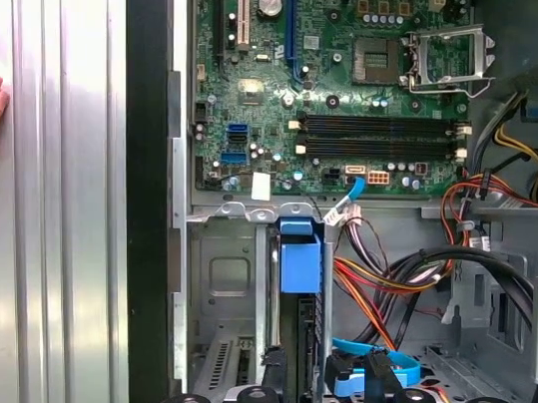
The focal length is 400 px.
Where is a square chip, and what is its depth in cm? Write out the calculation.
Position in the image: (375, 67)
Edge pixels: (375, 84), (377, 37)
Size in the image = √((377 − 375)² + (84 − 37)²) = 47 px
Physical size ≈ 4.2 cm
Depth = focal length × physical size ÷ size in the image = 400 × 4.2 ÷ 47 = 35.7 cm
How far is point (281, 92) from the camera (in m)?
0.346
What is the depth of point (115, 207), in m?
0.358
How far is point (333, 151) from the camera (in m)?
0.345
